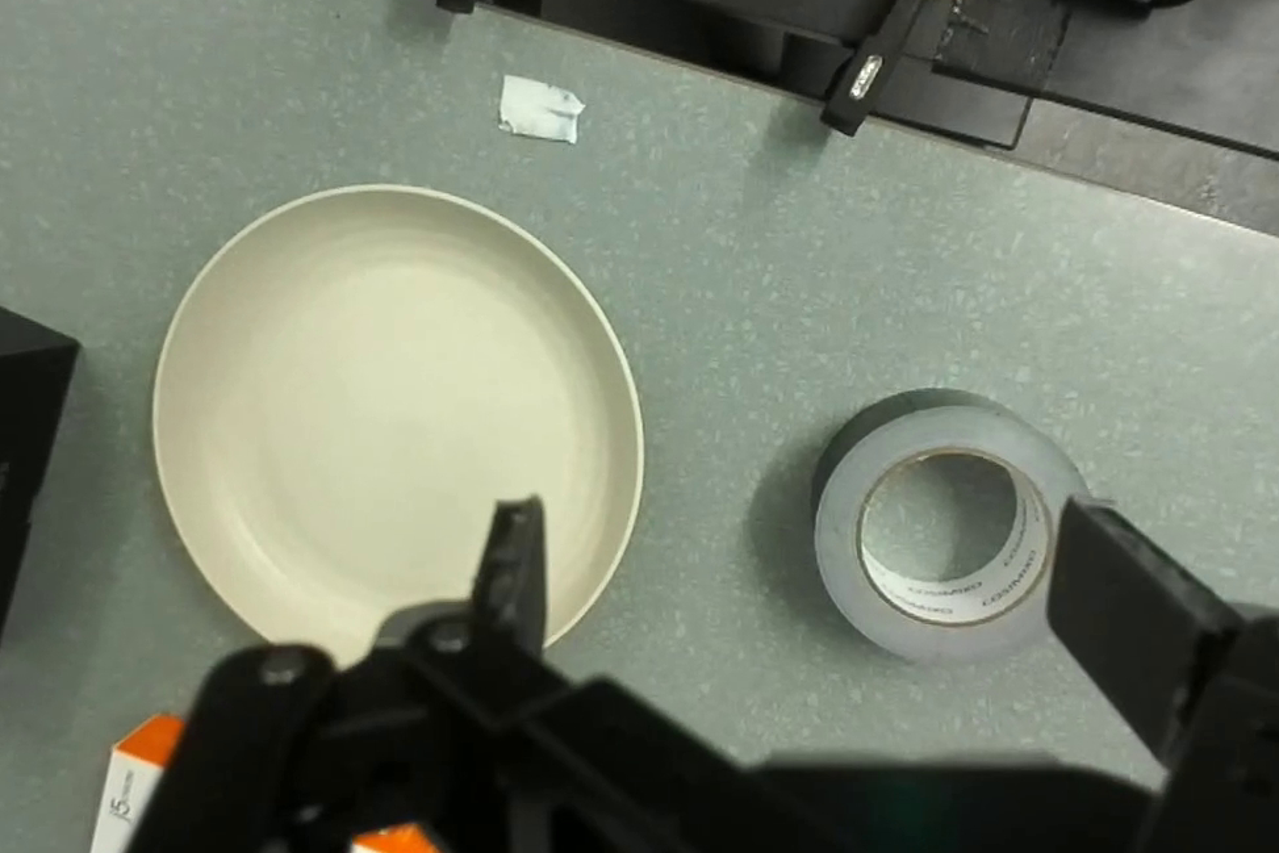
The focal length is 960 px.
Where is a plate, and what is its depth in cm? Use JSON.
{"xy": [397, 379], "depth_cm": 49.9}
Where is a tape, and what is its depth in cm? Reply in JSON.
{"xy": [964, 615], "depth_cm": 42.9}
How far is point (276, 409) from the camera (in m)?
0.514
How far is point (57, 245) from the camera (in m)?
0.528
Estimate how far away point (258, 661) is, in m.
0.108
